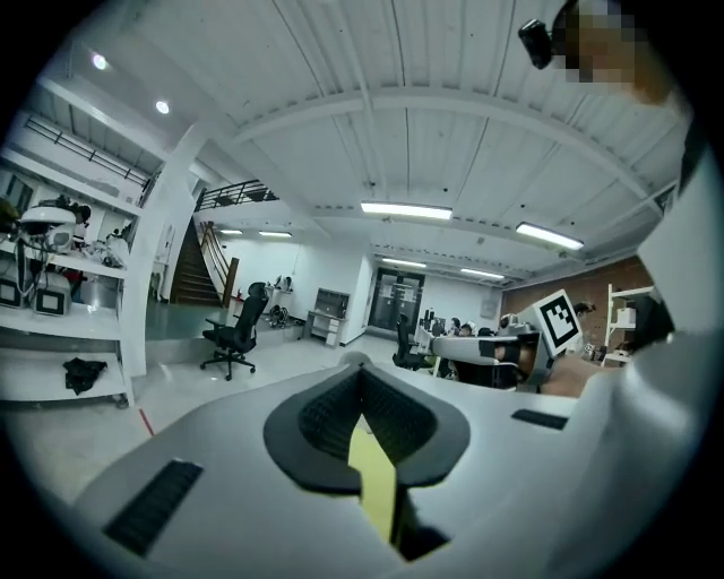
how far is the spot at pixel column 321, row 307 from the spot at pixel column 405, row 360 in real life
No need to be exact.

2.5 m

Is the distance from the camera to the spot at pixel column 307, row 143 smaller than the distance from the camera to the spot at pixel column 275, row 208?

yes

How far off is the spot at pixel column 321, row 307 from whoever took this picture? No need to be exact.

4.1 m

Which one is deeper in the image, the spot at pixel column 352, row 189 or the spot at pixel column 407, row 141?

the spot at pixel column 352, row 189

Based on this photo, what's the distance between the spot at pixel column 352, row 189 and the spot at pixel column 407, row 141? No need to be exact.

1.2 m

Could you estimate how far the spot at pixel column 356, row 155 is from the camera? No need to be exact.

1.8 m

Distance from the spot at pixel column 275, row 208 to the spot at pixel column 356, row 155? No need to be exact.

2.7 m

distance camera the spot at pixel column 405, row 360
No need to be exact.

2.3 m

